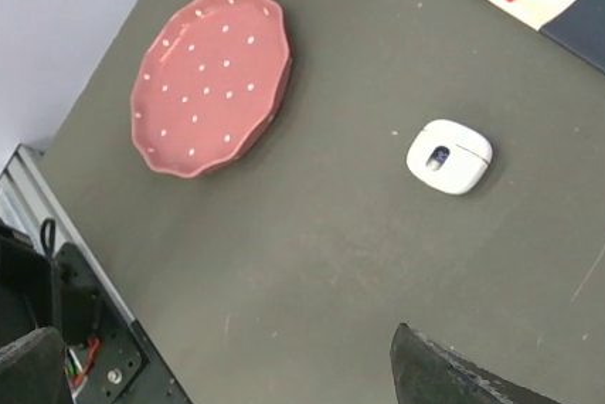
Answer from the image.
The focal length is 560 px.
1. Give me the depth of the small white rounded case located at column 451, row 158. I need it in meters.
0.373 meters
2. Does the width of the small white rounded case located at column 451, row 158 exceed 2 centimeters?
yep
